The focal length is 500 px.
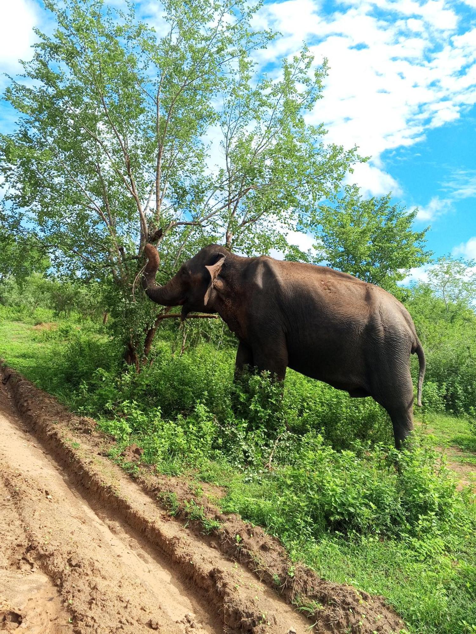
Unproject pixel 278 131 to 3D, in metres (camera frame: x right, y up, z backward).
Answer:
(0.88, 4.10, -10.93)

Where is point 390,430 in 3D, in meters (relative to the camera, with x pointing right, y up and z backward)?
(2.54, -1.90, -8.27)

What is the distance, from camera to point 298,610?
355cm

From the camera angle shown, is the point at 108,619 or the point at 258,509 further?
the point at 258,509

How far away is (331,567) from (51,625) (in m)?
2.12

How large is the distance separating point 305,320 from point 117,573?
4945 mm

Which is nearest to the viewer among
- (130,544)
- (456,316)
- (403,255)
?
(130,544)

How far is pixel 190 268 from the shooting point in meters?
8.91

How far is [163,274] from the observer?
1062cm

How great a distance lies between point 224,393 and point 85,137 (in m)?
5.97

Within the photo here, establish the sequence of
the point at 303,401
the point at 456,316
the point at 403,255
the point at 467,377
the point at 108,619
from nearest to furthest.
1. the point at 108,619
2. the point at 303,401
3. the point at 467,377
4. the point at 403,255
5. the point at 456,316

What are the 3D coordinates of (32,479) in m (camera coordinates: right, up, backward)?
(-2.26, -1.79, -5.46)

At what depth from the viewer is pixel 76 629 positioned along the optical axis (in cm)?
318

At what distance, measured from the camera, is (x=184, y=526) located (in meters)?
4.68

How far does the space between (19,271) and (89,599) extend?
8.79 meters

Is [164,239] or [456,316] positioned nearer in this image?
[164,239]

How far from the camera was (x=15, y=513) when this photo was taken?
4.60 metres

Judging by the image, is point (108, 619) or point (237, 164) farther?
point (237, 164)

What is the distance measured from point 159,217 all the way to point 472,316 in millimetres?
26527

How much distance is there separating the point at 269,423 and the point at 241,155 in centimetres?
576

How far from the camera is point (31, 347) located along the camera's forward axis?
52.8 ft

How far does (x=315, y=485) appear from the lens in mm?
5082

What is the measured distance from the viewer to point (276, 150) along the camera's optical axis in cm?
1041
